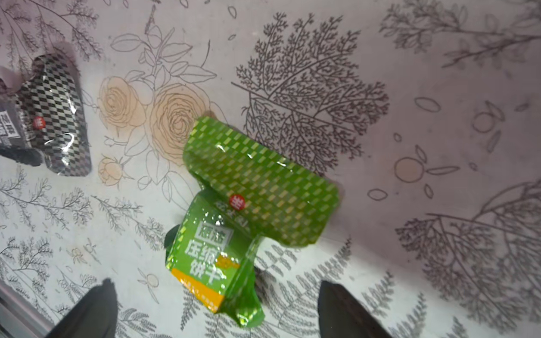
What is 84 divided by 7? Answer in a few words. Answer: Twelve
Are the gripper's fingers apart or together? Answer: Open, fingers apart
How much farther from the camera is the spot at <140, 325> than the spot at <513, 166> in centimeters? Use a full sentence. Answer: The range offset of the spot at <140, 325> beyond the spot at <513, 166> is 6.9 centimetres.
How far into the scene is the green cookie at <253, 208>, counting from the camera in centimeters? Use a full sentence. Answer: The camera is separated from the green cookie at <253, 208> by 12.6 centimetres.
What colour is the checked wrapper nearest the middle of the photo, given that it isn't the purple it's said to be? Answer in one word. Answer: Green
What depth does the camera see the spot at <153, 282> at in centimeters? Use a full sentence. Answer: Seen from the camera, the spot at <153, 282> lies at a depth of 16.9 centimetres.
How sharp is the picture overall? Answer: Slightly soft and grainy
